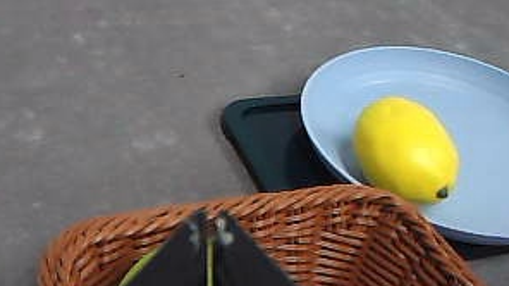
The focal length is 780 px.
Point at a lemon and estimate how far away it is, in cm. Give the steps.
Position in the image: (406, 152)
Opposite edges: (354, 127), (458, 168)
Apparent size = √((458 - 354)² + (168 - 127)²) = 112 px
Real size ≈ 6.6 cm
Distance = focal length · real size / apparent size = 780 · 6.6 / 112 = 46.0 cm
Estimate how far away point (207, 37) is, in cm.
64.4
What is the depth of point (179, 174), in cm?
49.6
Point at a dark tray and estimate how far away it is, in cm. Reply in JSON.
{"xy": [263, 130], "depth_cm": 54.7}
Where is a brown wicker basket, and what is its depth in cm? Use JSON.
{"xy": [360, 250], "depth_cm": 41.1}
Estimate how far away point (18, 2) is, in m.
0.64
